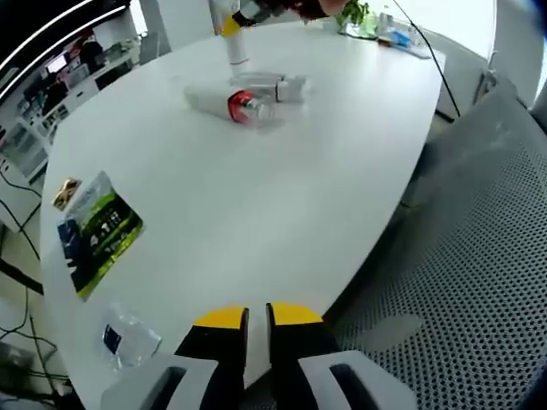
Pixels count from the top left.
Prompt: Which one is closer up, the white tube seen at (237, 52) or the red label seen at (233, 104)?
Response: The red label

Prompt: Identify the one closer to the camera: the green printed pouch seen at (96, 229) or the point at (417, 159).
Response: The green printed pouch seen at (96, 229)

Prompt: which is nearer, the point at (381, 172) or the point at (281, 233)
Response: The point at (281, 233)

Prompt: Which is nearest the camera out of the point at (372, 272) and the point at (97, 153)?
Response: The point at (372, 272)

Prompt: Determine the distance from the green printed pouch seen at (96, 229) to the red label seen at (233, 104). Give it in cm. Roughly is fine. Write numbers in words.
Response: Twenty-three centimetres

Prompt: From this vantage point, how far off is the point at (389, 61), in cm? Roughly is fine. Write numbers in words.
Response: Forty-eight centimetres

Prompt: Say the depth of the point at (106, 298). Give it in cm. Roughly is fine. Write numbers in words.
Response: Fourteen centimetres

